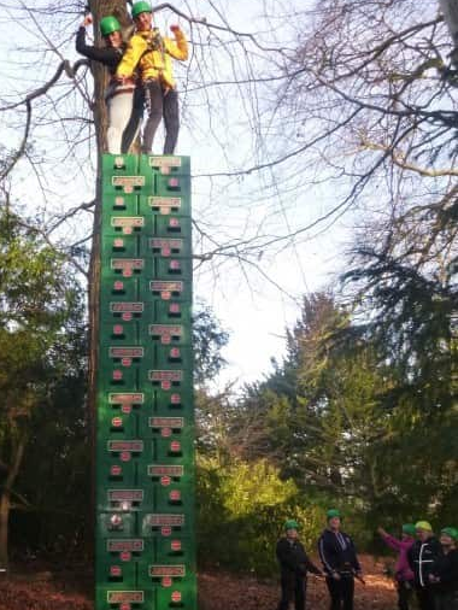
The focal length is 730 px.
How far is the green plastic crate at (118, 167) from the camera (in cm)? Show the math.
Endpoints: (102, 173), (140, 173)
Actual size ≈ 32.6 cm
Apparent size = 140 - 102 = 38 px
Distance = focal length * actual size / apparent size = 730 * 32.6 / 38 = 626.3 cm
